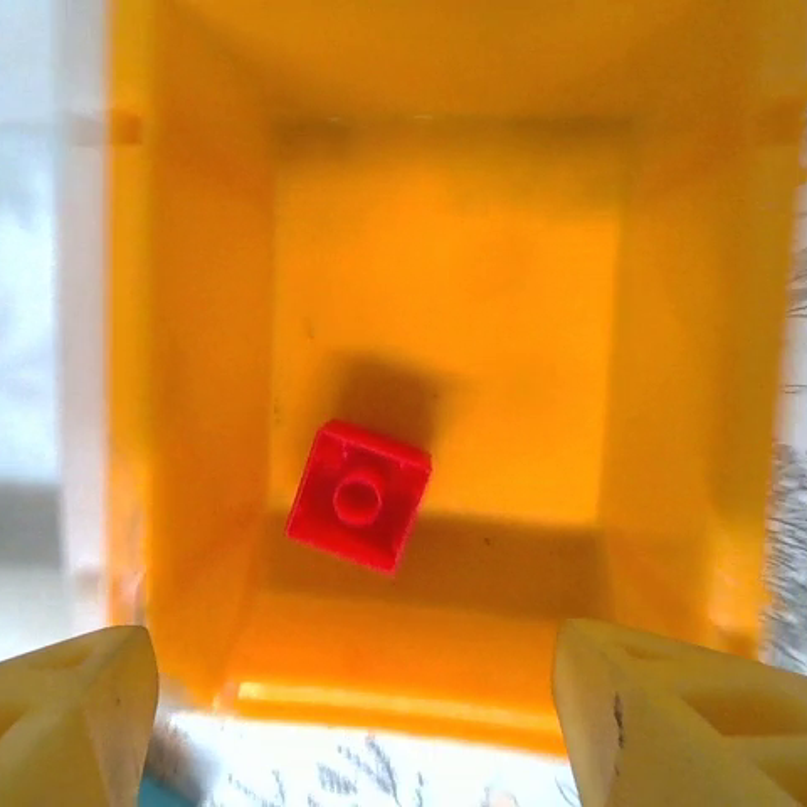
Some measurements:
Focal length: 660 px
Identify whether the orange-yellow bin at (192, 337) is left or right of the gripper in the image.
The lateral correction needed for the orange-yellow bin at (192, 337) is to the left.
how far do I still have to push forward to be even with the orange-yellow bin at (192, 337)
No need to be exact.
The approach depth from the fingertips to the orange-yellow bin at (192, 337) is about 7 cm.
